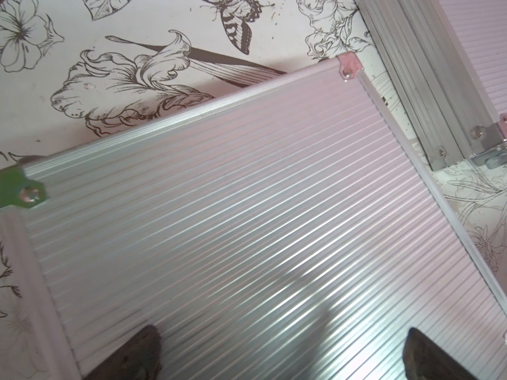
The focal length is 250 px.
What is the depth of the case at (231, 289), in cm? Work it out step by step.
Physical span ≈ 21.0 cm
Endpoints: (44, 353), (453, 214)
Span in pixels = sqrt((453 - 44)^2 + (353 - 214)^2) = 432 px
Distance = focal length * physical span / span in pixels = 250 * 21.0 / 432 = 12.2 cm
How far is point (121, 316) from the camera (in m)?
0.097
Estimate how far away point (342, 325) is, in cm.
11.6
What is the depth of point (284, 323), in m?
0.110
